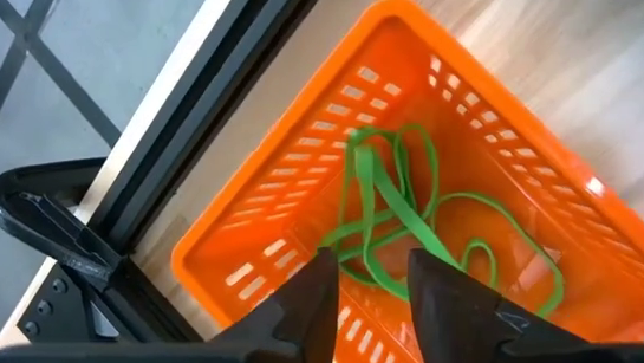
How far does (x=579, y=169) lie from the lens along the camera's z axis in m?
0.086

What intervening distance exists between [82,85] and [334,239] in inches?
57.36

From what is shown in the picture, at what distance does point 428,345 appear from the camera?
0.085 m

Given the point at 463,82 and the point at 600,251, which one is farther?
the point at 600,251

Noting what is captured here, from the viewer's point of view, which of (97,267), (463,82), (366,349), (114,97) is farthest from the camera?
(114,97)

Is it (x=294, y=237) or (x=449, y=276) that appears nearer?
(x=449, y=276)

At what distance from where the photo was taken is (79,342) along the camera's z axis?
0.687ft

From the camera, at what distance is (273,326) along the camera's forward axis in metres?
0.062

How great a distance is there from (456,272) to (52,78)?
1.644 metres

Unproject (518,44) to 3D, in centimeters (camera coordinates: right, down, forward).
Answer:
(7.1, -5.0, 13.7)

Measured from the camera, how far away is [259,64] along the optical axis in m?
0.164

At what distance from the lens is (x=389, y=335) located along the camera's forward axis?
0.549 ft

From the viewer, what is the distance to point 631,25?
12.4 centimetres

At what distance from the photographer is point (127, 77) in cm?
124.8

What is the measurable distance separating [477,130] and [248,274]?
101 millimetres

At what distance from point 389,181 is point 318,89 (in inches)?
2.18

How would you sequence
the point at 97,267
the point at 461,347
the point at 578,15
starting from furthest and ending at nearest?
the point at 97,267 > the point at 578,15 > the point at 461,347

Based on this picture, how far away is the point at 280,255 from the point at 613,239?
0.119m

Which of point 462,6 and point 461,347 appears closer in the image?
point 461,347

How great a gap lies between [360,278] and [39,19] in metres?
1.628

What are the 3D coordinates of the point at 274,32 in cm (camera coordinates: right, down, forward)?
(-1.8, -5.8, 15.3)

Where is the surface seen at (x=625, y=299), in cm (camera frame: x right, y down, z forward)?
(11.2, 4.3, 13.3)

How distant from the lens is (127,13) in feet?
3.957
